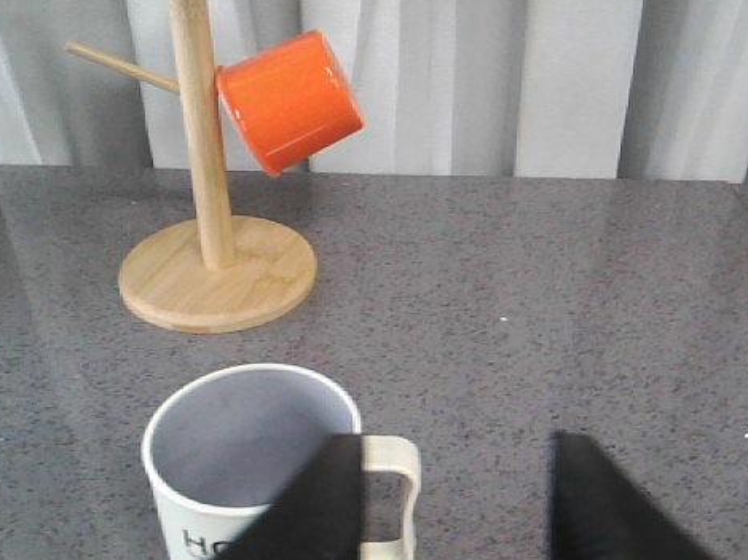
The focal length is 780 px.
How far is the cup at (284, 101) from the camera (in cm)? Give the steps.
Actual span ~ 7.0 cm
Edge pixels: (238, 126), (341, 72)
Span in pixels = sqrt((341 - 238)**2 + (126 - 72)**2) = 116 px
Depth = focal length * actual span / span in pixels = 780 * 7.0 / 116 = 47.1 cm
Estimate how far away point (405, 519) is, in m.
0.337
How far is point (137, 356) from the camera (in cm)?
48.5
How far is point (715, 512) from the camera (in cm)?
41.7
